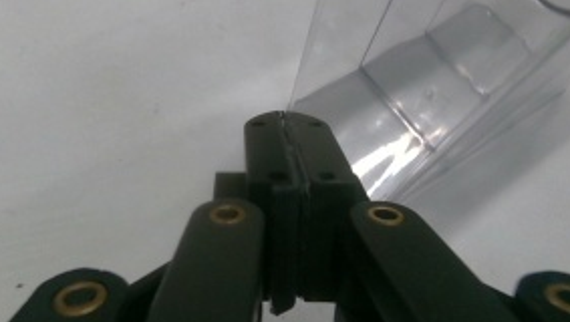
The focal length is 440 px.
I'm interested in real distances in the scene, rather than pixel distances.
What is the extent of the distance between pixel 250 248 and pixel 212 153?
0.339 ft

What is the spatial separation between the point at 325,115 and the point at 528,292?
0.13m

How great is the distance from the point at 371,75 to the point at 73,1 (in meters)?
0.14

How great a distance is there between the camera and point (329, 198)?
90 mm

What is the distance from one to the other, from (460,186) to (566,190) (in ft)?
0.15

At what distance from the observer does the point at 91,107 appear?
6.78 inches

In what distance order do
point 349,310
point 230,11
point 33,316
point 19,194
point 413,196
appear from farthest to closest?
1. point 230,11
2. point 413,196
3. point 19,194
4. point 349,310
5. point 33,316

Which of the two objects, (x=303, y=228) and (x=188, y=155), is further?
(x=188, y=155)

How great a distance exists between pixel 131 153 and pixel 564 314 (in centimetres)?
14.4

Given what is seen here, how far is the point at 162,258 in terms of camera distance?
14.9 cm

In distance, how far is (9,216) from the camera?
0.481 ft

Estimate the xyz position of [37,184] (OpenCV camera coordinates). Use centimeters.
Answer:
(-9.1, 0.8, 15.4)

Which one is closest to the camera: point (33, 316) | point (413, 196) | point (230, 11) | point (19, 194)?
point (33, 316)

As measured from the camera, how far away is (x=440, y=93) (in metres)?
0.20

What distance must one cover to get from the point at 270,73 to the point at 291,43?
0.78 inches

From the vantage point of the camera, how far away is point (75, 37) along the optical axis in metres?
0.19

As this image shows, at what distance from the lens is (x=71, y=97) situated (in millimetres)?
173

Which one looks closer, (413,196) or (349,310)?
(349,310)

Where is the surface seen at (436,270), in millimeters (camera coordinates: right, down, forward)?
(23, 17, 69)

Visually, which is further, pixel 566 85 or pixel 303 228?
pixel 566 85

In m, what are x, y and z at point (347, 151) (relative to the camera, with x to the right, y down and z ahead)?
(0.025, -0.003, 0.181)

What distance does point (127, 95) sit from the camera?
6.99 inches

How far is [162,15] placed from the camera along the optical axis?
0.20 m
